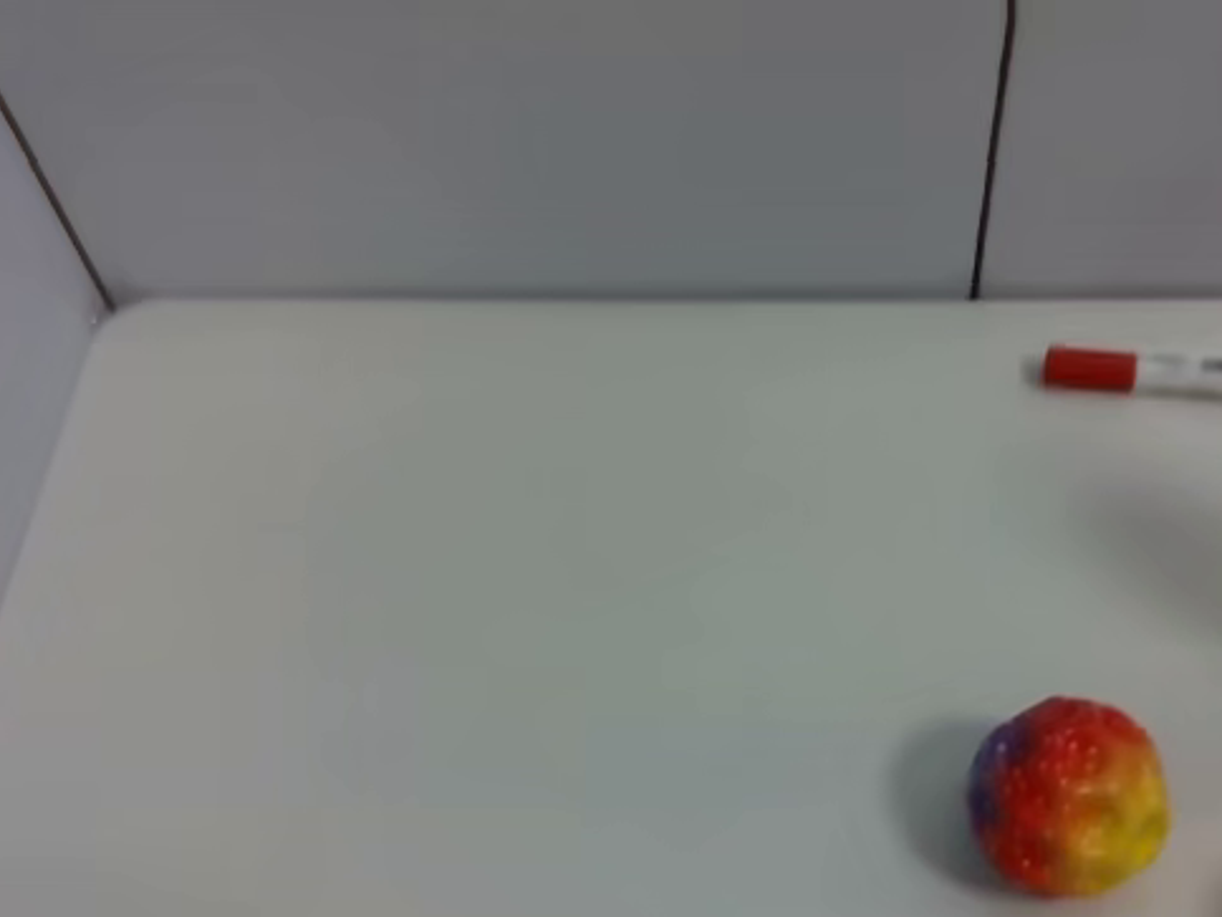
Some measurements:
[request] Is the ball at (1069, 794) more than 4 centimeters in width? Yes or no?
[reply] yes
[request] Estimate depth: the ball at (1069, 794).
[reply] approx. 48.3 centimeters
